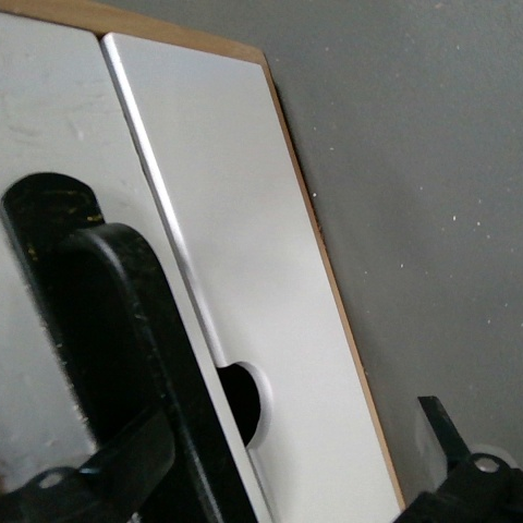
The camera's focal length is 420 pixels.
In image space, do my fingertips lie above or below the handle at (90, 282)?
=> The fingertips appear below the handle at (90, 282) in the photo.
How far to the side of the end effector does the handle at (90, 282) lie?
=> Looks like 5.9 centimetres to the left.
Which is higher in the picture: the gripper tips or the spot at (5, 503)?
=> In the picture, the gripper tips appear higher than the spot at (5, 503).
